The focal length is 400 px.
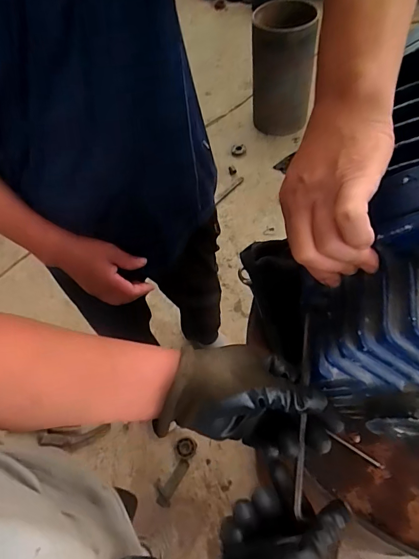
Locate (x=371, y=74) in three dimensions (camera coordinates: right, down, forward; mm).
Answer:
(126, -160, 308)

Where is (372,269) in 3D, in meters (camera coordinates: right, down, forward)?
(0.136, -0.009, 0.333)

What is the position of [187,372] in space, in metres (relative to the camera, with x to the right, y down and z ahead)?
(-0.020, 0.085, 0.362)

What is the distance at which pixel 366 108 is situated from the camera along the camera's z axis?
0.313m

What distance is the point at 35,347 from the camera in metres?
0.368

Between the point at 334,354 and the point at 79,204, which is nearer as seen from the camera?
the point at 334,354

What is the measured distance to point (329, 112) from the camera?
0.324m

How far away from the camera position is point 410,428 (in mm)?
427

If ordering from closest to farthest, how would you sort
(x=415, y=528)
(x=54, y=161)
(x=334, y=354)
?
(x=334, y=354)
(x=415, y=528)
(x=54, y=161)

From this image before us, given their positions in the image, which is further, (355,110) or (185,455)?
(185,455)

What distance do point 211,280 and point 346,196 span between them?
79.8cm

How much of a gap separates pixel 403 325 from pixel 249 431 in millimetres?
188

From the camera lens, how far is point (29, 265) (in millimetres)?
2017

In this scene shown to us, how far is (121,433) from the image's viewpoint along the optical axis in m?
1.464

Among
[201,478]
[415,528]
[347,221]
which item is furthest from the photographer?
[201,478]

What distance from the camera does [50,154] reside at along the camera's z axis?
22.92 inches

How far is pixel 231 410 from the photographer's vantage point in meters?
0.370

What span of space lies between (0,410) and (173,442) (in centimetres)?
116.3

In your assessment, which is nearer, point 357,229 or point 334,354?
point 357,229

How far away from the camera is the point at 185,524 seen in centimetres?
132.0

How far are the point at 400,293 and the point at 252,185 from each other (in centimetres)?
179.0

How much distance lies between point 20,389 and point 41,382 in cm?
1.9
